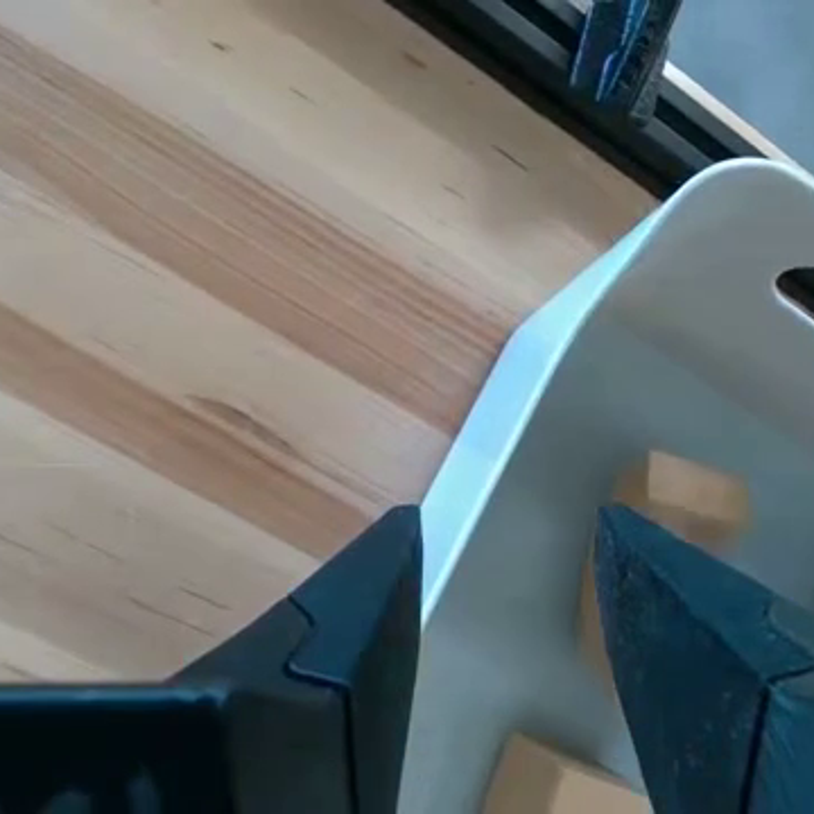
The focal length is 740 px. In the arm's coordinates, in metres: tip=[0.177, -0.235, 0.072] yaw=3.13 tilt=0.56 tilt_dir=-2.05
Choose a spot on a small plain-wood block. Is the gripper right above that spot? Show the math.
Small plain-wood block: pixel (530, 769)
Spot straight below the gripper: (460, 529)
Error right in the picture ≈ 0.034 m
Error up in the picture ≈ -0.063 m
Picture right, in the arm's axes = (cos(yaw), sin(yaw)) = (cos(3.13), sin(3.13)) = (-1.000, 0.012)
Picture up, in the arm's axes = (-sin(yaw), cos(yaw)) = (-0.012, -1.000)
Move = error right × picture right + error up × picture up = 0.034 × (-1.000, 0.012) + (-0.063) × (-0.012, -1.000) = (-0.033, 0.063) m
Target = tip + move = (0.177, -0.235) + (-0.033, 0.063) = (0.144, -0.172) m
Distance to move = √((-0.033)² + 0.063²) = 0.071 m
Lined up (within 0.02 m)? 0.071 ≥ 0.02, so no
